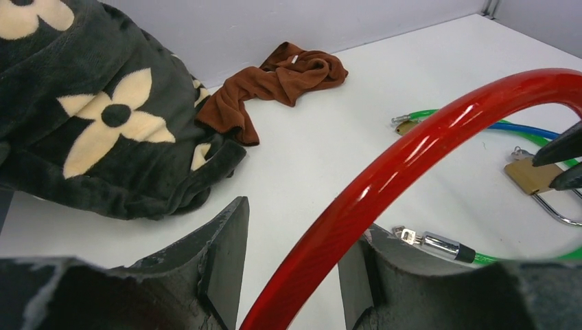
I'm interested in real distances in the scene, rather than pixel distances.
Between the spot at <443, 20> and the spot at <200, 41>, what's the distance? They're about 65.5 cm apart.
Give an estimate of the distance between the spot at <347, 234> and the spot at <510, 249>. The distance is about 38.6 cm.
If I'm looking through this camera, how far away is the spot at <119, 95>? Looks like 37.2 cm.
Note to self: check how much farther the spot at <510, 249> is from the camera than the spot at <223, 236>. The spot at <510, 249> sits 26.6 cm further back.
